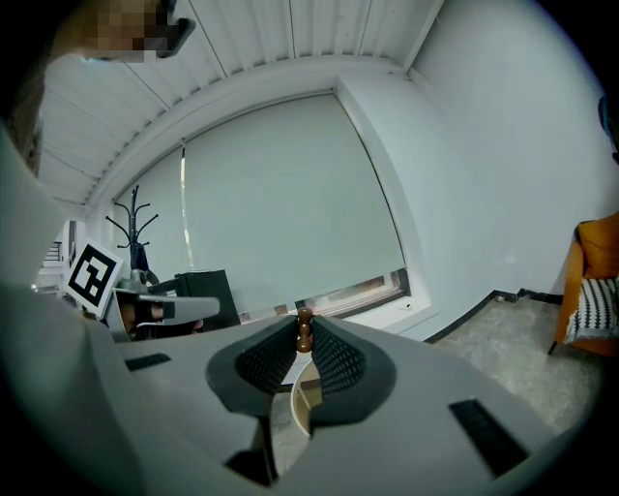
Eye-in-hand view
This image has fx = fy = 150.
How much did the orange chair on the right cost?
I can't tell its price from the photo.

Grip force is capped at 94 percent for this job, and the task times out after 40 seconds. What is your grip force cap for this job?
My grip force is capped at 94 percent.

Let me know the depth of the point at 407,123.
872 millimetres

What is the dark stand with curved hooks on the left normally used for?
Hanging coats and hats.

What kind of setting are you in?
An indoor room with white walls.

Measured from the camera, is the point at 331,304 farther than the point at 304,320? (yes/no)
yes

distance from camera to the point at 244,137?
1087 millimetres

